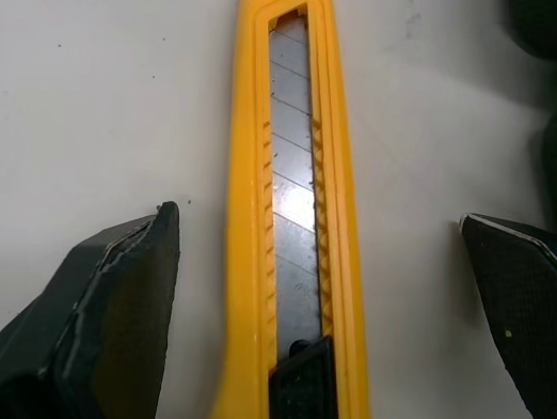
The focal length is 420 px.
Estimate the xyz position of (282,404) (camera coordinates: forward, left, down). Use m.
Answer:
(0.073, -0.001, 0.034)

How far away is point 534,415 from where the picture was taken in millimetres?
70

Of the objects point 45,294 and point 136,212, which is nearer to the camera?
point 45,294

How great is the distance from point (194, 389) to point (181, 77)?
7.5 cm

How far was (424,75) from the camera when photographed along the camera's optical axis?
0.362ft

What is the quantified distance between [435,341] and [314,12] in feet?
0.269

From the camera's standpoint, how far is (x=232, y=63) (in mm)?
109

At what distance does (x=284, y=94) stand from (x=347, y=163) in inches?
0.88

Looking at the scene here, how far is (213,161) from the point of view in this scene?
103 millimetres

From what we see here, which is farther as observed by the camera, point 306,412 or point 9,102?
point 9,102

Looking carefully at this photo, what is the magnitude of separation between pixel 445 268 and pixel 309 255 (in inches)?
1.40

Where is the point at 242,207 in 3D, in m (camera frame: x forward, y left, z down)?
(0.085, 0.007, 0.000)

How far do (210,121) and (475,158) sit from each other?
0.068 meters

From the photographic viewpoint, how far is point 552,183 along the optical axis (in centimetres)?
9.7

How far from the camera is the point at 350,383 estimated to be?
74mm

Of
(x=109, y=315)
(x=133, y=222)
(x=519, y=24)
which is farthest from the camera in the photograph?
(x=519, y=24)

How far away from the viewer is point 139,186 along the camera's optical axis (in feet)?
0.333

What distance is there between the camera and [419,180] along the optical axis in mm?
104

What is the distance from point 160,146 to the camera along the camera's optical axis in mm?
104

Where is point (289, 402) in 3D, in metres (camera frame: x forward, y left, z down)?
(0.073, -0.002, 0.034)

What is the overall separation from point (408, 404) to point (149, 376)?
5.4 cm

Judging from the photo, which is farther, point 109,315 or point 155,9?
point 155,9

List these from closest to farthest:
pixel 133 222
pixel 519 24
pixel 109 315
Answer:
pixel 109 315 < pixel 133 222 < pixel 519 24
